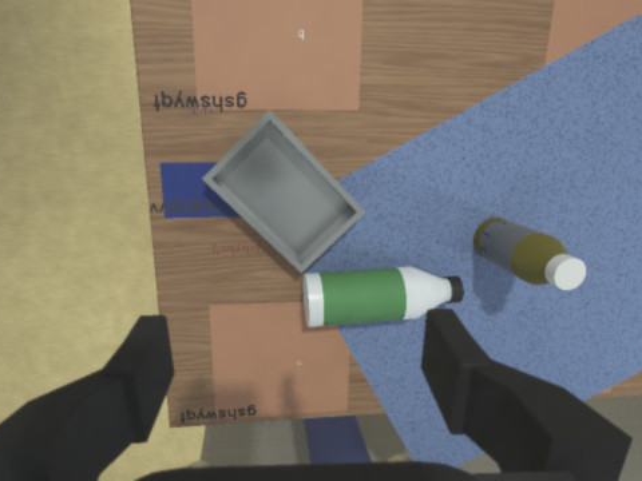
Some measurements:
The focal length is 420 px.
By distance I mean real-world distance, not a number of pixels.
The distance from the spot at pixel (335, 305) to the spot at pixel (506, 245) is 186 millimetres.
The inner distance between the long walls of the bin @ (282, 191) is 79 millimetres.
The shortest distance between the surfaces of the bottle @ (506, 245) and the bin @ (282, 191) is 145 millimetres.
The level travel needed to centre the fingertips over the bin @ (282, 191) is 19 millimetres.
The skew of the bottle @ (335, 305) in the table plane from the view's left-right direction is 1°.
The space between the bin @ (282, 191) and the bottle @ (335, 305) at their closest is 7 millimetres.
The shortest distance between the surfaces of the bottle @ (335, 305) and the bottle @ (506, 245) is 39 millimetres.
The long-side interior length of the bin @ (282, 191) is 126 millimetres.
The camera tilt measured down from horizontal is 72°.
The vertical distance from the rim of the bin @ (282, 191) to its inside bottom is 31 millimetres.
